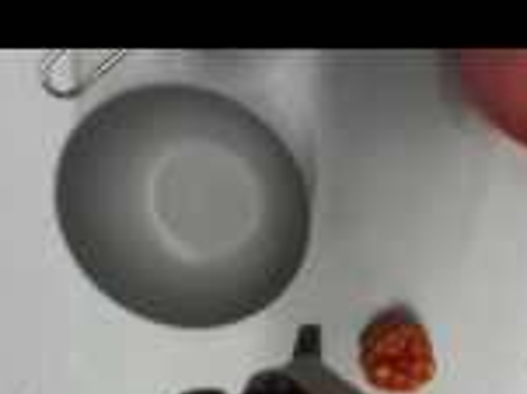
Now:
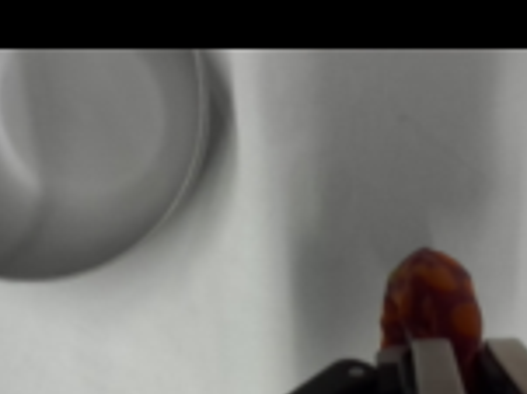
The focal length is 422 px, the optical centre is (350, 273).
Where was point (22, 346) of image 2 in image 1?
[134, 341]
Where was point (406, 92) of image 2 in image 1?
[426, 223]
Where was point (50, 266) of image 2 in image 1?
[185, 312]
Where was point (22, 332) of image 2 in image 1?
[136, 332]
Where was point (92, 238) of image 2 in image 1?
[204, 289]
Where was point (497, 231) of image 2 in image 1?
[466, 316]
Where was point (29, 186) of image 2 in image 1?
[162, 243]
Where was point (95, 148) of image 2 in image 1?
[211, 224]
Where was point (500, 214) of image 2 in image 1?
[470, 306]
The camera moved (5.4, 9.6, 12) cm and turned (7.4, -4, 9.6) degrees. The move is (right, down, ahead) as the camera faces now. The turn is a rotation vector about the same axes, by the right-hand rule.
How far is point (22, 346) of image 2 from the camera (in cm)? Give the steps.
Match in image 1: (134, 341)
Lens distortion: small
Corrected for the turn = (134, 341) rotated by (-7.4, 4, -9.6) degrees = (182, 428)
Disparity in x = 182 - 22 = 160 px
Pixels from centre = 182 - 350 = -168 px
Depth = (focal length × move right - pixels from centre × move ahead) / disparity = (422 × 5.4 - (-168) × 12) / 160 = (2278.8 - (-2016)) / 160 = 4294.8 / 160 = 26.8 cm
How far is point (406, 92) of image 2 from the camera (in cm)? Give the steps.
Match in image 1: (426, 223)
Lens distortion: small
Corrected for the turn = (426, 223) rotated by (-7.4, 4, -9.6) degrees = (451, 263)
Disparity in y = 263 - 92 = 171 px
Pixels from centre = 263 - 273 = -10 px
Depth = (focal length × move down - pixels from centre × move ahead) / disparity = (422 × 9.6 - (-10) × 12) / 171 = (4051.2 - (-120)) / 171 = 4171.2 / 171 = 24.4 cm
